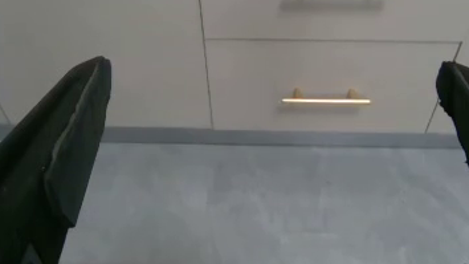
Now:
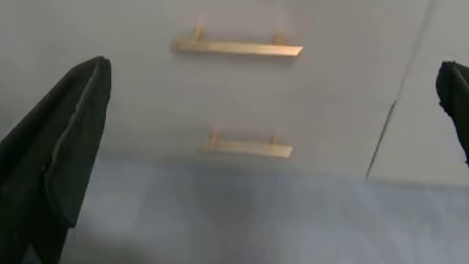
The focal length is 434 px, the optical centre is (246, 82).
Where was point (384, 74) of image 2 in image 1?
[456, 14]
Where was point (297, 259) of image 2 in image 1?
[379, 205]
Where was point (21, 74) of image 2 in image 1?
[136, 39]
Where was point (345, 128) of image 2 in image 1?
[415, 75]
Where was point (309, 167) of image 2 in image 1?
[375, 127]
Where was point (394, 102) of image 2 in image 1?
[460, 44]
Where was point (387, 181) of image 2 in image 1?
[442, 137]
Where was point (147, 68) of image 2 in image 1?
[255, 22]
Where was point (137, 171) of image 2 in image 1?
[215, 145]
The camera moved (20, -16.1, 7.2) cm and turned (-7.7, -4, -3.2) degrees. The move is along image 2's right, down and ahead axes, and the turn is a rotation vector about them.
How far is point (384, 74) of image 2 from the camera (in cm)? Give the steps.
Match in image 1: (456, 14)
Lens distortion: small
With the camera's turn undone = (456, 14) rotated by (7.7, 4, 3.2) degrees = (507, -38)
Disparity in x = 507 − 384 = 123 px
Pixels from centre = 507 − 246 = 261 px
Depth = (focal length × move right − pixels from centre × move ahead) ÷ disparity = (434 × 20 − 261 × 7.2) ÷ 123 = (8680 − 1879.2) ÷ 123 = 6800.8 ÷ 123 = 55.3 cm
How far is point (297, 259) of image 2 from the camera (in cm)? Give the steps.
Match in image 1: (379, 205)
Lens distortion: small
With the camera's turn undone = (379, 205) rotated by (7.7, 4, 3.2) degrees = (403, 154)
Disparity in x = 403 − 297 = 106 px
Pixels from centre = 403 − 246 = 157 px
Depth = (focal length × move right − pixels from centre × move ahead) ÷ disparity = (434 × 20 − 157 × 7.2) ÷ 106 = (8680 − 1130.4) ÷ 106 = 7549.6 ÷ 106 = 71.2 cm
